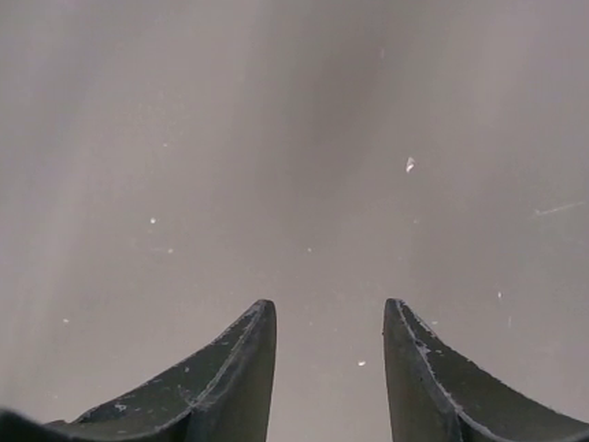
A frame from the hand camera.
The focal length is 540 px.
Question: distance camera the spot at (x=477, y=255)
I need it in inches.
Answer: 10.1 inches

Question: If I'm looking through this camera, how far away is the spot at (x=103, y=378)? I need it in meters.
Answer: 0.344 meters

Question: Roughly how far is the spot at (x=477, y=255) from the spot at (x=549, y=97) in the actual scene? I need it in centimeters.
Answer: 8.2 centimeters

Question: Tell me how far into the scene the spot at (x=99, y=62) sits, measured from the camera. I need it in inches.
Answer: 13.4 inches

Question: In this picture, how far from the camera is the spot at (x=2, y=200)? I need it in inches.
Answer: 14.7 inches

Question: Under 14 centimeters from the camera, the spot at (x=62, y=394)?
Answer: no

